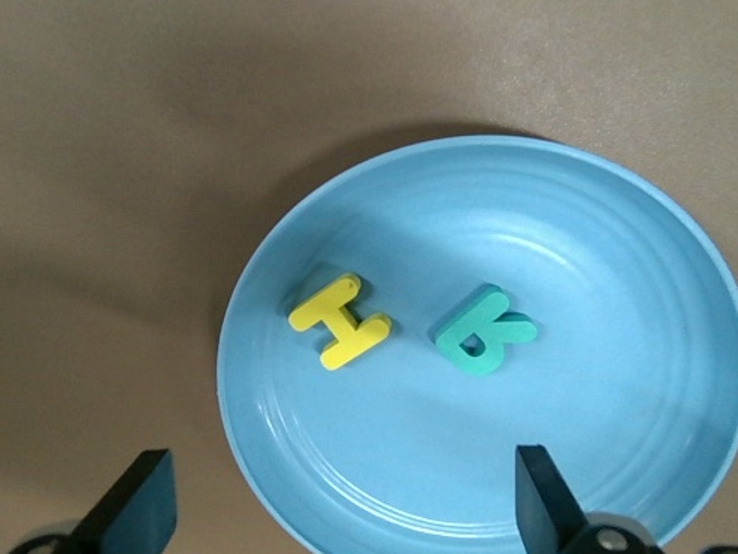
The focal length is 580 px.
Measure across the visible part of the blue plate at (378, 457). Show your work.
Physical size ≈ 19.4 cm
Opposite edges: (233, 447), (731, 277)
Size in pixels = √((731 − 233)² + (447 − 277)²) = 526 px
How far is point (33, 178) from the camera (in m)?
0.225
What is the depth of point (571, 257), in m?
0.217
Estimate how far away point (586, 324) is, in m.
0.225
